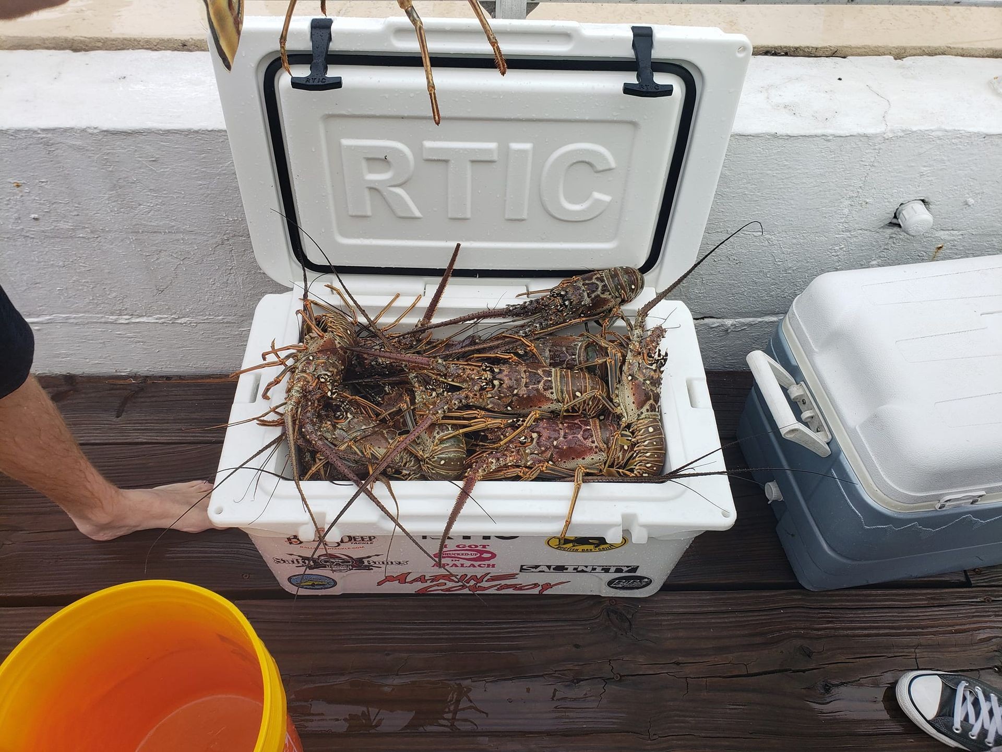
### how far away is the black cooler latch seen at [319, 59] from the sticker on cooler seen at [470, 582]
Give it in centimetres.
roughly 79.5 cm

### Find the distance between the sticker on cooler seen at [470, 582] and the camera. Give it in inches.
It's about 53.4 in away.

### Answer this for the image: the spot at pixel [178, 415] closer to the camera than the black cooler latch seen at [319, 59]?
No.

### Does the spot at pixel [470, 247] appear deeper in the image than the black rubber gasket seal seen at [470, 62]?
Yes.

